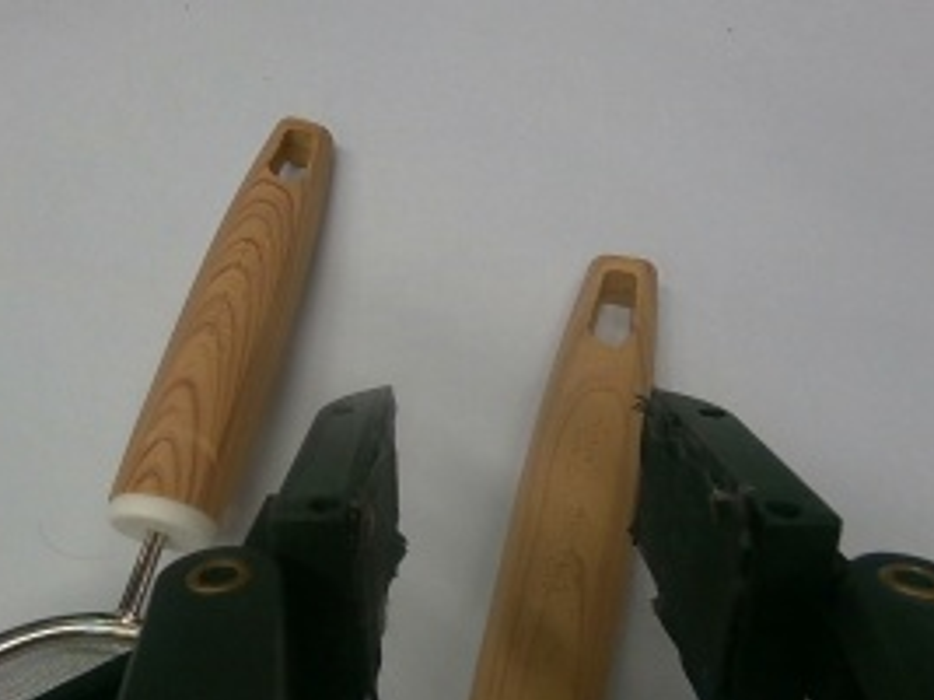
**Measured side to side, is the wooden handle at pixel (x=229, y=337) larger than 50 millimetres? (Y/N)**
N.

